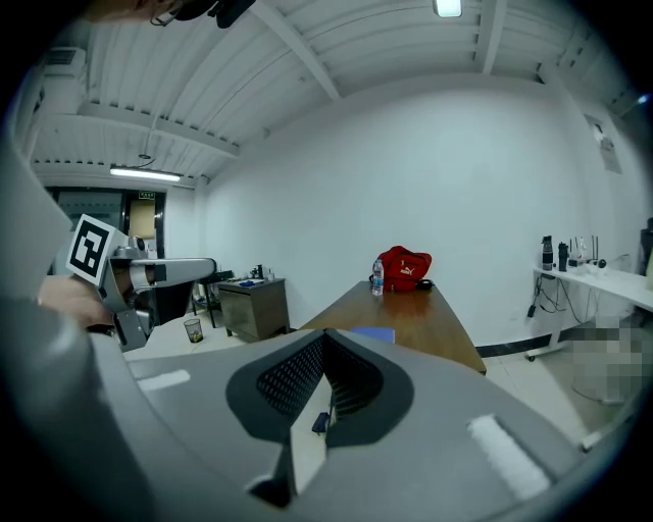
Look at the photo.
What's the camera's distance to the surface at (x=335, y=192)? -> 1.35 meters.
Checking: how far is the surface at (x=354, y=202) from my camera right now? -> 1.28 meters.
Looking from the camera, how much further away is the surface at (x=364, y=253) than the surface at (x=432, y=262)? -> 0.24 meters.
